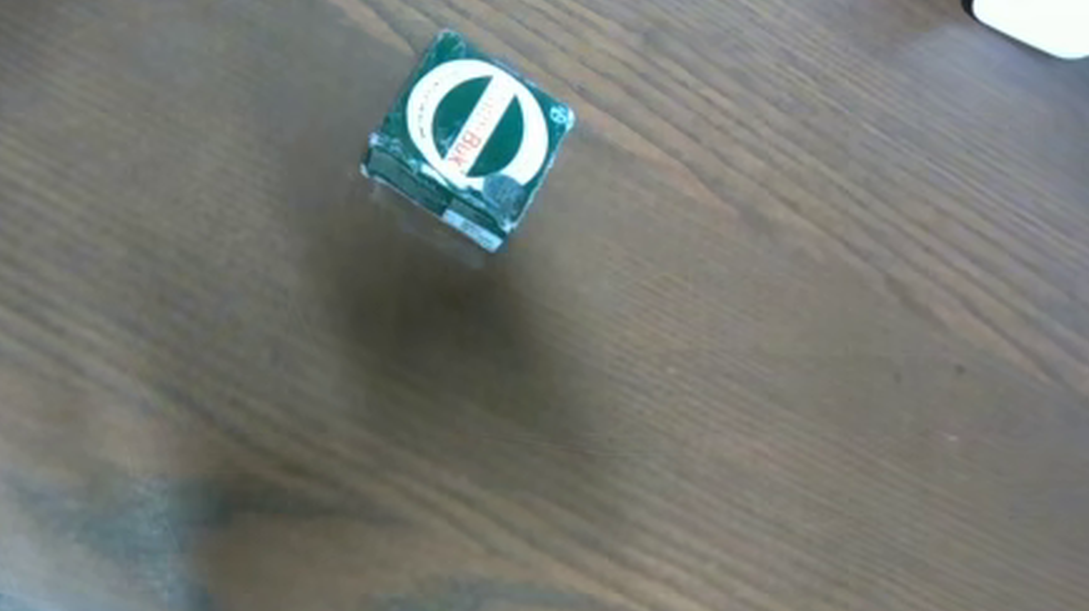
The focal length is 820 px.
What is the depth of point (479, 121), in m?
0.31
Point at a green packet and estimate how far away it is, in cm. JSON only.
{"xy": [474, 128], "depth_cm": 30.7}
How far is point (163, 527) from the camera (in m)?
0.26
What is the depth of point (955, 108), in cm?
42.7
